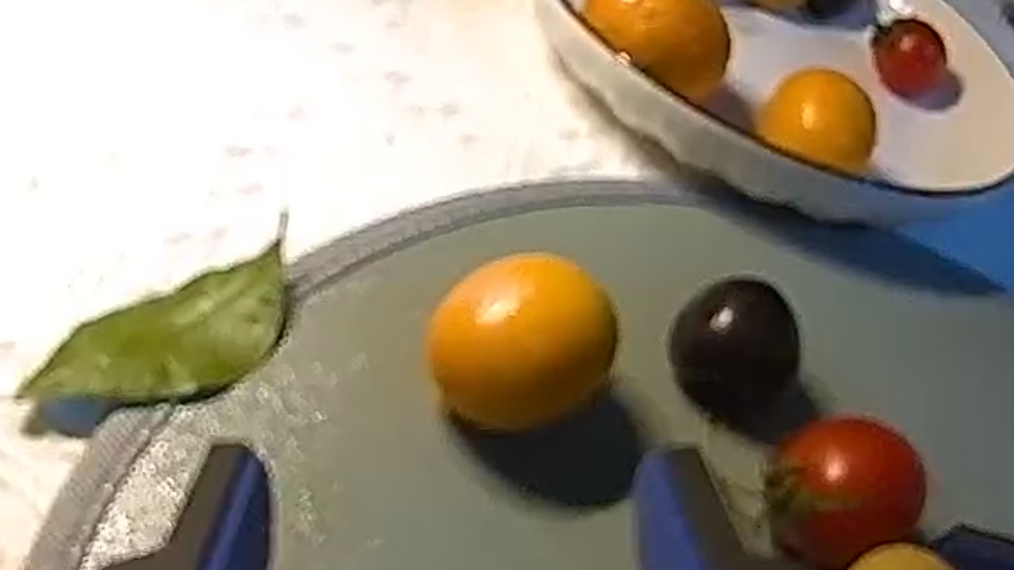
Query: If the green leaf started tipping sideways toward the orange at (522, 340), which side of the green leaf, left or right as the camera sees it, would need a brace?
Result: right
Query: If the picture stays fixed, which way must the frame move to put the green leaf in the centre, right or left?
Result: left
